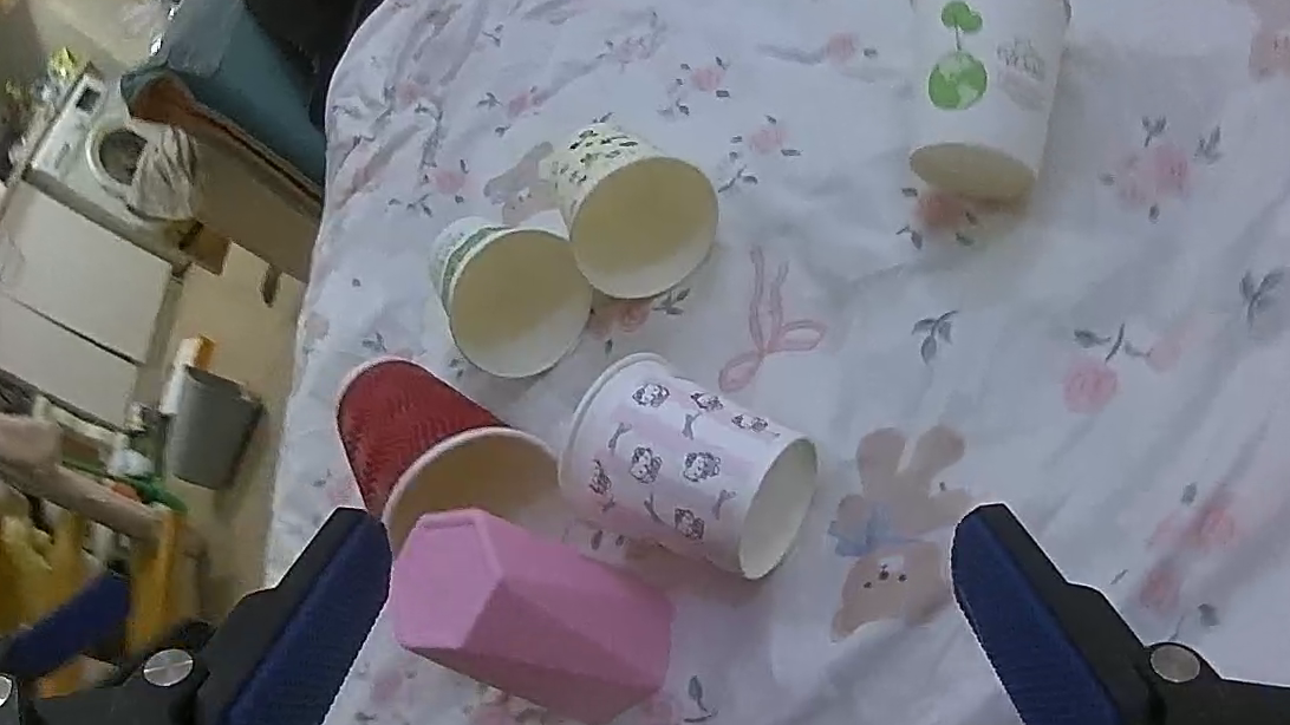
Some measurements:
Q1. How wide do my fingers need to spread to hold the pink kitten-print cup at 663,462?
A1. 5.4 centimetres

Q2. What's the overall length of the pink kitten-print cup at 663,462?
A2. 8.9 centimetres

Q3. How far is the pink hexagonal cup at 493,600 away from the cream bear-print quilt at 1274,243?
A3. 28.7 centimetres

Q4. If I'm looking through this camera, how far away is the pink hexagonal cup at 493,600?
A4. 20.0 centimetres

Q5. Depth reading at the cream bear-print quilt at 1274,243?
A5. 18.9 centimetres

